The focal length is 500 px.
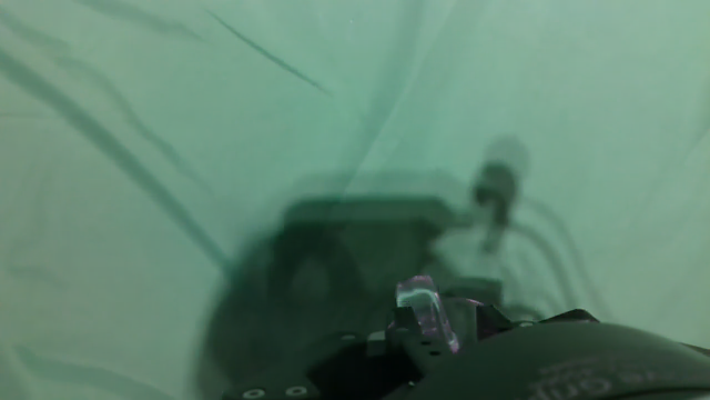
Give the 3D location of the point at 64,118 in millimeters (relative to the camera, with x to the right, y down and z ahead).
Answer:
(-167, -47, 284)

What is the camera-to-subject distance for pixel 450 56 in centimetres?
29.2

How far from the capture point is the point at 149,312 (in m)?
0.31

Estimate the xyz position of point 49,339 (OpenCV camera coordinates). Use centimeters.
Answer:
(-19.1, 8.4, 30.6)

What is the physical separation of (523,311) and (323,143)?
6.65 inches

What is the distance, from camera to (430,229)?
312 millimetres

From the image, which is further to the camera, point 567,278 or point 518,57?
point 567,278

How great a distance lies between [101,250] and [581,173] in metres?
0.29

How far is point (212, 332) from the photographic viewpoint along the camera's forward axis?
1.033 ft

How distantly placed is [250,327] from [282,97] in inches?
5.66

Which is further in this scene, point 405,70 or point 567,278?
point 567,278

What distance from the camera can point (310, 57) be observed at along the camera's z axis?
28.7cm

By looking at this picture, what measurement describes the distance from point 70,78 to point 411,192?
0.669 ft

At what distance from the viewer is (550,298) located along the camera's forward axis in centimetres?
32.8

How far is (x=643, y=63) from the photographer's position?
0.30 m

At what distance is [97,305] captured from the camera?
30.5 cm

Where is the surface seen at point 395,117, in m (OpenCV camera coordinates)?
(0.020, -0.050, 0.297)

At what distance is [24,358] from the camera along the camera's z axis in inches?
12.09

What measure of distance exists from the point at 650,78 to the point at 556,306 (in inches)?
5.98

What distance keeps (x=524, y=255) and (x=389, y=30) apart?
0.529 feet
